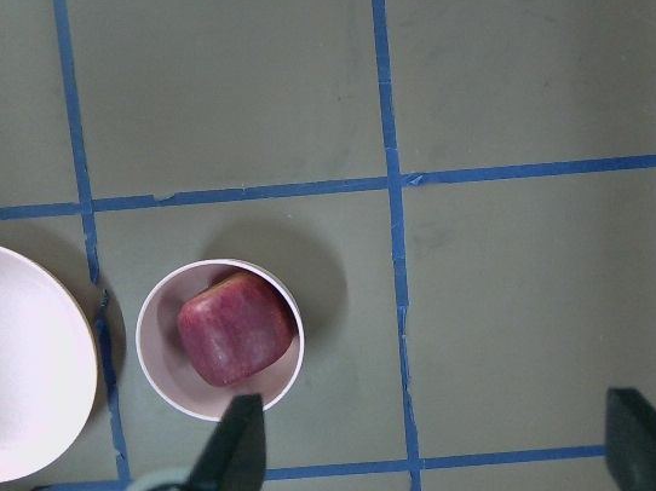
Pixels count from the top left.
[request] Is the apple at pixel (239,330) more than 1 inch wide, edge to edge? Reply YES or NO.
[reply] YES
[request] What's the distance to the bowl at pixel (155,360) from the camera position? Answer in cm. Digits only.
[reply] 40.6
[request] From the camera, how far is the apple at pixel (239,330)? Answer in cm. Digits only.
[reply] 38.5
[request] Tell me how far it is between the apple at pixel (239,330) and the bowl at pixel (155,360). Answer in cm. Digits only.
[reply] 7.5
